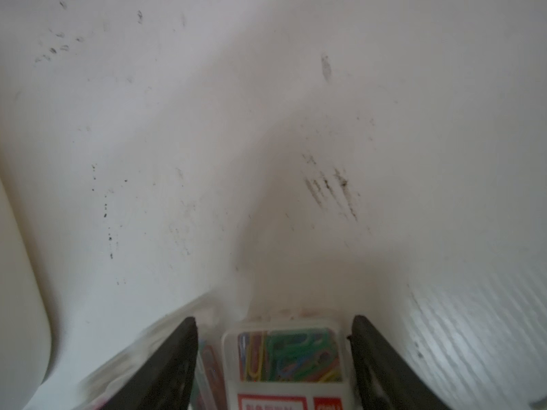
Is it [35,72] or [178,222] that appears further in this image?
[35,72]

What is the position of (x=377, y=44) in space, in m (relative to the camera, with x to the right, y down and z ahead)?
(0.052, -0.075, 0.113)

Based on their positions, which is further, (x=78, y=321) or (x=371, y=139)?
(x=78, y=321)

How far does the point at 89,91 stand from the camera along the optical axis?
171 mm

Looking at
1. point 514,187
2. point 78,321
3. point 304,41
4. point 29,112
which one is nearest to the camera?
point 514,187

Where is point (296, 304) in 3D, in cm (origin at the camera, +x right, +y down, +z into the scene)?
(1.2, 4.6, 11.4)

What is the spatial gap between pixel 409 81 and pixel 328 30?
0.050 metres

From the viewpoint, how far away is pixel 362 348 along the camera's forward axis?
91 millimetres

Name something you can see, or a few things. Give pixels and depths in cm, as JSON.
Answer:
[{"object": "end box", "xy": [284, 354], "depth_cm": 9.9}]

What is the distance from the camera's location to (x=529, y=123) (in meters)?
0.092

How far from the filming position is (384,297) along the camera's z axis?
0.103m

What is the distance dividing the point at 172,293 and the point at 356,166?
4.78 inches

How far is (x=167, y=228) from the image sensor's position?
0.458ft

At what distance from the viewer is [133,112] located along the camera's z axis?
0.156 m

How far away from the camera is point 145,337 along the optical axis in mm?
138

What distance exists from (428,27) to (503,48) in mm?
31

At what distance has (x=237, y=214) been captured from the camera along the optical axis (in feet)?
0.418

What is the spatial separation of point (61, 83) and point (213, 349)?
22.1 centimetres
